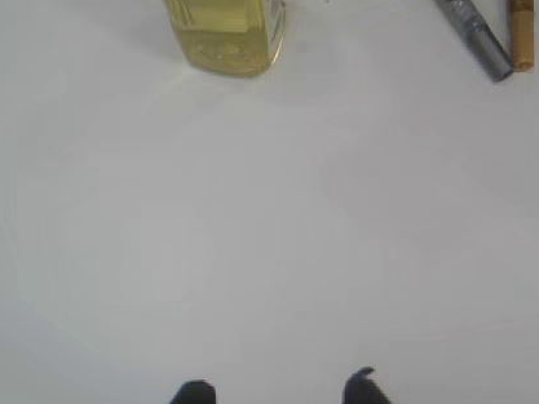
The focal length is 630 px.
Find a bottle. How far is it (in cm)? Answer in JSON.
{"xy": [222, 23], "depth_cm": 34.0}
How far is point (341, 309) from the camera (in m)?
0.356
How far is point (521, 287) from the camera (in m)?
0.352
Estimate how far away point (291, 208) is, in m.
0.370
